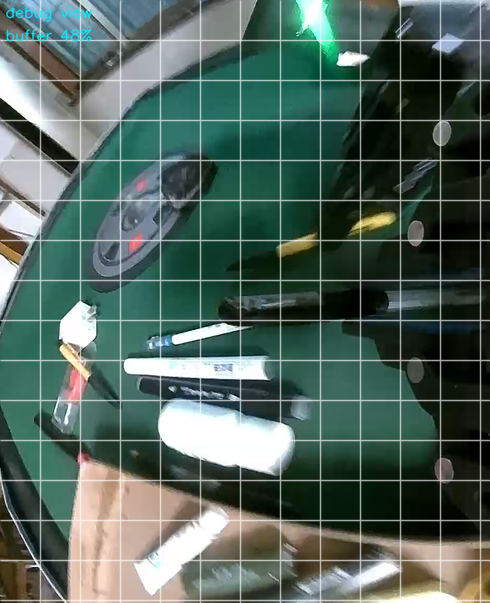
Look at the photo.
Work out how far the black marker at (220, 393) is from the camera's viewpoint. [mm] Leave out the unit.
202
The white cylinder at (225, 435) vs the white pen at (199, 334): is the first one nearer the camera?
Yes.
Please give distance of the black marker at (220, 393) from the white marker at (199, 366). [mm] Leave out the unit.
28
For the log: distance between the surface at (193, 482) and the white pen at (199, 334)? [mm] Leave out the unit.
109
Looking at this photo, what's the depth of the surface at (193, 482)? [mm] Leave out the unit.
191
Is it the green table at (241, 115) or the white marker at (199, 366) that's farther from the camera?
green table
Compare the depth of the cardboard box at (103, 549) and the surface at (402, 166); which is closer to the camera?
surface at (402, 166)
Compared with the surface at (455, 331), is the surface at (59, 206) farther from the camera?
Yes.
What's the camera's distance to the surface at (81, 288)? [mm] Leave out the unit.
416
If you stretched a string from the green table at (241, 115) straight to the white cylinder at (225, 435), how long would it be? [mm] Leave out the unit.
394
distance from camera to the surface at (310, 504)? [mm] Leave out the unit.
152
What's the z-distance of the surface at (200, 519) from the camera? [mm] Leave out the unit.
164
